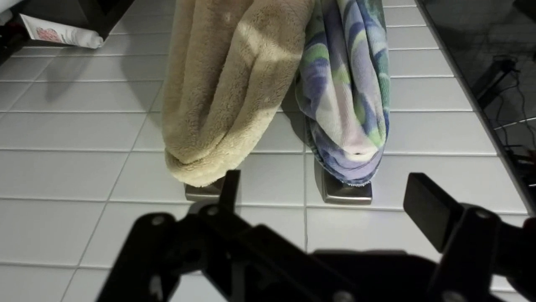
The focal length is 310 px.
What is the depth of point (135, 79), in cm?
49.8
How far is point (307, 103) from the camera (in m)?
0.339
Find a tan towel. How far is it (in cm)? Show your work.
Pixel: (239, 37)
Endpoints: (166, 80), (283, 97)
Span in pixels = √((283 − 166)² + (97 − 80)²) = 118 px
Physical span ≈ 13.1 cm
Depth = focal length × physical span ÷ span in pixels = 310 × 13.1 ÷ 118 = 34.4 cm
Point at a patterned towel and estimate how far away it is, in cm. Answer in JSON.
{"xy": [343, 82], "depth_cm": 30.9}
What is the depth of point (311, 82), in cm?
32.4
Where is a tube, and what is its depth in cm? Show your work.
Pixel: (45, 30)
Endpoints: (25, 26), (101, 44)
Span in pixels = √((101 − 25)² + (44 − 26)²) = 78 px
Physical span ≈ 13.4 cm
Depth = focal length × physical span ÷ span in pixels = 310 × 13.4 ÷ 78 = 53.3 cm
